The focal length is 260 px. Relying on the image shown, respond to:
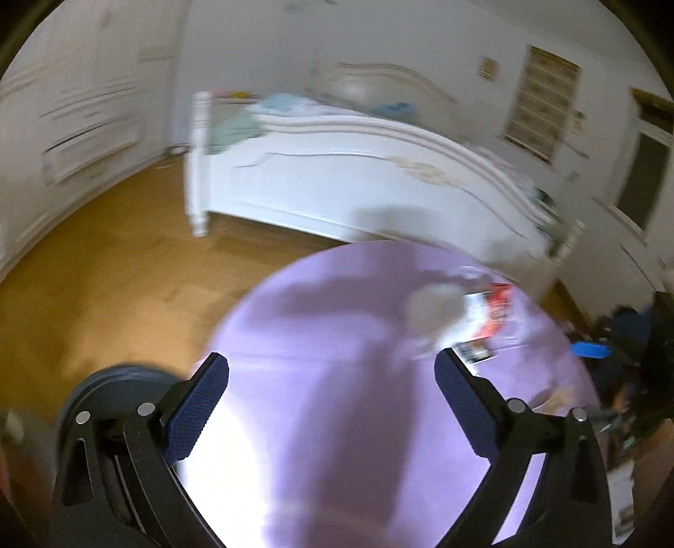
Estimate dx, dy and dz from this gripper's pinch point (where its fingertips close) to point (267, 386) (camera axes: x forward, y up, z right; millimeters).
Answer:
(58, -48, -49)

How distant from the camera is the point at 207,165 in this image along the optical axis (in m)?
0.977

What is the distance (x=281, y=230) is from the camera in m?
1.384

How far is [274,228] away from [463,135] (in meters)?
2.527

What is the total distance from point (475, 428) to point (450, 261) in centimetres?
37.8

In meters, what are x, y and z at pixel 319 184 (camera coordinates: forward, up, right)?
(1.013, 0.396, -0.045)

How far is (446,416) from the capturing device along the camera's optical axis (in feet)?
0.666

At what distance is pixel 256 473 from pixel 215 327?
2.590 feet

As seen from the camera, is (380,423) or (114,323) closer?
(380,423)

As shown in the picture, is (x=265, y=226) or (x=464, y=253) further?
(x=265, y=226)

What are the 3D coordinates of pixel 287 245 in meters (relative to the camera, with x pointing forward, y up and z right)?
(1.294, 0.178, -0.215)

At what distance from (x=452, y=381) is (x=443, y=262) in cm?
34.4

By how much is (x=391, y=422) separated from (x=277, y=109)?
111.7cm

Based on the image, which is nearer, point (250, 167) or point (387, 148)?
point (387, 148)

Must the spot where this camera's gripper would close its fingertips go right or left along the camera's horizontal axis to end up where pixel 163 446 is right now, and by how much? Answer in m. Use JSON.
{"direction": "left", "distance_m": 0.048}

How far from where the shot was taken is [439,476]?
0.512 ft

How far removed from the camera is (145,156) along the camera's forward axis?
65.90 inches

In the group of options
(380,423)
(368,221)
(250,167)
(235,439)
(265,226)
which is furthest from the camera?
(265,226)

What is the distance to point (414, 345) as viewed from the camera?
0.261 m

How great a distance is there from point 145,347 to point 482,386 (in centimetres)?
93.3

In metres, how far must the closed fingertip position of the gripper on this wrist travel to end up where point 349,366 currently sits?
0.103

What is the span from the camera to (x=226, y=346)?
203 mm

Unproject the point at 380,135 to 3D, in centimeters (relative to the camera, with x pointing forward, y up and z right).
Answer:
(84.1, 53.9, 18.5)

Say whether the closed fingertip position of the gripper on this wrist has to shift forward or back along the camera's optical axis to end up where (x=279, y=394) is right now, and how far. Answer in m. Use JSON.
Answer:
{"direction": "forward", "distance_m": 0.056}

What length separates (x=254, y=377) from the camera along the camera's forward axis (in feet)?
0.625

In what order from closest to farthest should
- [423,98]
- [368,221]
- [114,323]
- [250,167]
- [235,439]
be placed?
1. [235,439]
2. [114,323]
3. [250,167]
4. [368,221]
5. [423,98]

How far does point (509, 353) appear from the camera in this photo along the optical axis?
28.4cm
